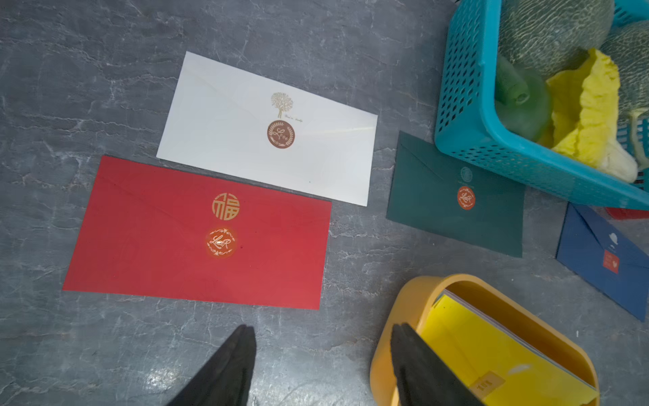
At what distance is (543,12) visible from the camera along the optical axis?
240 millimetres

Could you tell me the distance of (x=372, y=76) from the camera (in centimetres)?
29.1

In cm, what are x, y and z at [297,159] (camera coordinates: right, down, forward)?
(-2.7, -4.7, 25.2)

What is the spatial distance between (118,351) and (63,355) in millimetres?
38

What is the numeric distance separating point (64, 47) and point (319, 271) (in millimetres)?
310

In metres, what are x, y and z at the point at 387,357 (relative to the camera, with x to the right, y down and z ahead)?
(0.061, 0.132, 0.210)

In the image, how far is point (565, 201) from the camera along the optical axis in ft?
1.179

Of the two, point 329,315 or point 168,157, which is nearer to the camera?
point 168,157

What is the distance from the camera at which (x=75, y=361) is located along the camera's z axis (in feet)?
0.611

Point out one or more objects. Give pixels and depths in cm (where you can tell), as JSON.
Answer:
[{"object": "navy envelope", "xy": [604, 256]}, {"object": "red envelope", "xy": [199, 235], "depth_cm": 21.9}, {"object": "white envelope", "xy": [266, 129], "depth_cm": 24.6}, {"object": "teal basket", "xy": [467, 116], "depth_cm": 23.1}, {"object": "dark green envelope", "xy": [456, 197], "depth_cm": 30.4}]

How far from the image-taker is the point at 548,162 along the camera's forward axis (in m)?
0.208

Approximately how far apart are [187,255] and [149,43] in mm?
201

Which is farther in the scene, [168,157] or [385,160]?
[385,160]

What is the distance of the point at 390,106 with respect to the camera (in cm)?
29.3

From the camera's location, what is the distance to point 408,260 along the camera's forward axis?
0.906ft

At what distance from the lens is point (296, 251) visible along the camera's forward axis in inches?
9.51

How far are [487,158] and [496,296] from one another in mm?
152

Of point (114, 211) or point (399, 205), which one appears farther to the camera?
point (399, 205)
